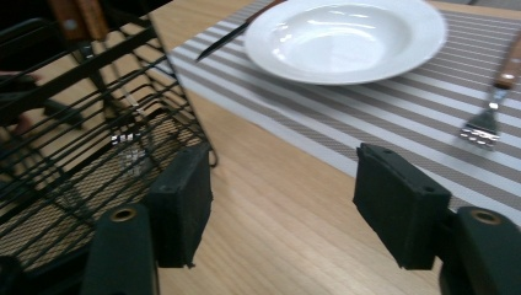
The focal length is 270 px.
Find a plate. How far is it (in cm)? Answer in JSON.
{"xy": [343, 37], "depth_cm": 32.8}
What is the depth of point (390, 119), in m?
0.237
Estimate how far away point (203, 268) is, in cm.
17.9
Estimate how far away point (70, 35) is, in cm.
16.9
